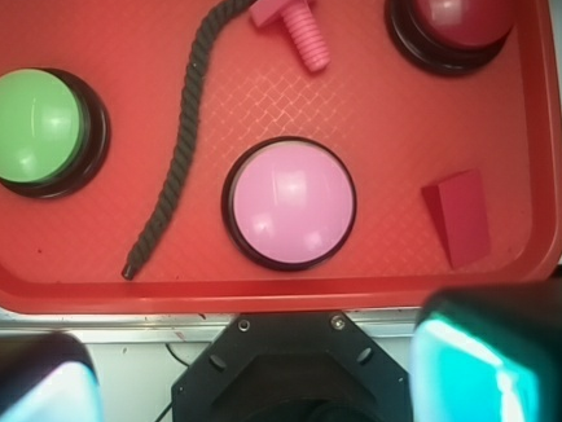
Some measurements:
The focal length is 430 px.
Does this frame include the bolt?
=> yes
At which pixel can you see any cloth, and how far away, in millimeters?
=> I don't see the cloth anywhere in the frame.
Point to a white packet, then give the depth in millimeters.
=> No white packet in view, so I can't say.
